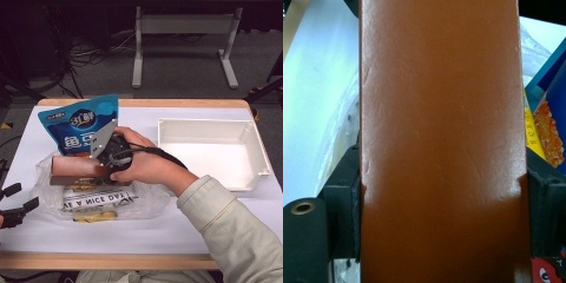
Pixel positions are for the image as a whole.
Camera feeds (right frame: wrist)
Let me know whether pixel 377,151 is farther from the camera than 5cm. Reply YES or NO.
YES
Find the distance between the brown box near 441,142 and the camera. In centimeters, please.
Approximately 7.6cm
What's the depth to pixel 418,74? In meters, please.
Approximately 0.077m
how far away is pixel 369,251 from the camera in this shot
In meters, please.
Approximately 0.074m
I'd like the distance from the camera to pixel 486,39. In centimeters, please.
Approximately 7.9cm
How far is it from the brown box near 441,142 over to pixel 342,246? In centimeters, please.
Approximately 4.2cm
